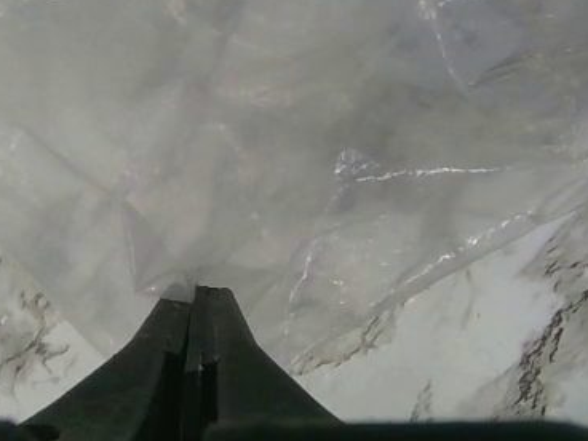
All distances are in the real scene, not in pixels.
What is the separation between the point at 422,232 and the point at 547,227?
39 millimetres

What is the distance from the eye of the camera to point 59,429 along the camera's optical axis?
2.92 inches

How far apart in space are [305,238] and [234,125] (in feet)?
0.150

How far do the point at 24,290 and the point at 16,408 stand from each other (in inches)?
2.08

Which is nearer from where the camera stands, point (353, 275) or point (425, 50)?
point (425, 50)

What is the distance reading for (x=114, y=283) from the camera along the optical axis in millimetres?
249

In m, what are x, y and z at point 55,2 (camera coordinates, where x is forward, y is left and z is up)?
(0.220, 0.079, 0.072)

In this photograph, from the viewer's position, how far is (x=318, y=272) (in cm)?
24.1

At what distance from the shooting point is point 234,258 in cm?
24.2

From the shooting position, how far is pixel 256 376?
9.4 cm

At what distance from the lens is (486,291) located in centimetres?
23.9

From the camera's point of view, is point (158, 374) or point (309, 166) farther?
point (309, 166)

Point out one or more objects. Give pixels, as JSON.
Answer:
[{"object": "clear zip-top bag", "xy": [317, 37]}]

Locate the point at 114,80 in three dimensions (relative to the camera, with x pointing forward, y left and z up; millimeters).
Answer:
(226, 60, 47)

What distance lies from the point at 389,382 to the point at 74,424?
0.619ft

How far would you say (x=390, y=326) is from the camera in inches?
9.68

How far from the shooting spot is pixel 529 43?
0.214m
